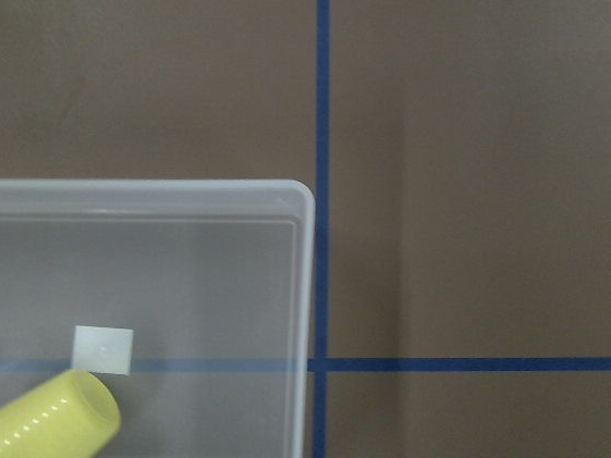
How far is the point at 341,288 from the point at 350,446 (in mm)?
120

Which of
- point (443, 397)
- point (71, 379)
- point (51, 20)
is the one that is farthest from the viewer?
point (51, 20)

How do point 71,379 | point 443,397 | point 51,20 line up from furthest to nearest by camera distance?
1. point 51,20
2. point 443,397
3. point 71,379

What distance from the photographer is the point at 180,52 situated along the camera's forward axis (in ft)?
1.319

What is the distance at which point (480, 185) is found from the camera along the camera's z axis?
0.388 m

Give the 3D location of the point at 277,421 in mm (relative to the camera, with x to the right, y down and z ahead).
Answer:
(-22, 147, 384)

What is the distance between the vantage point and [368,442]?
0.382 m

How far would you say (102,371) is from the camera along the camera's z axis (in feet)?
1.284

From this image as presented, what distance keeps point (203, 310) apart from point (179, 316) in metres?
0.019

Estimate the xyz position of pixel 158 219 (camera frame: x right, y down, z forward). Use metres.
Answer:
(-0.115, -0.008, 0.394)

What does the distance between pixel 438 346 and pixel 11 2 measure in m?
0.437

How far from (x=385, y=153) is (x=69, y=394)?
28.5 centimetres

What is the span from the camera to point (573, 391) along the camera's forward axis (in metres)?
0.378

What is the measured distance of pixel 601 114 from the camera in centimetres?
38.7

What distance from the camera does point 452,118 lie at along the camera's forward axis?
0.391 m

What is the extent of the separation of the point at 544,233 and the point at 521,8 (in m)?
0.176

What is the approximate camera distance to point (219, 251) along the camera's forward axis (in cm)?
39.2

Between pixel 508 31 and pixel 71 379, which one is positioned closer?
pixel 71 379

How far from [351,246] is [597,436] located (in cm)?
23.3

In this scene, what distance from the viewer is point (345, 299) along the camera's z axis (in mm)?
388

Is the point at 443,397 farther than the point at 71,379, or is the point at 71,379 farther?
the point at 443,397

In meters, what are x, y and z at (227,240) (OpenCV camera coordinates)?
(-0.061, 0.009, 0.392)
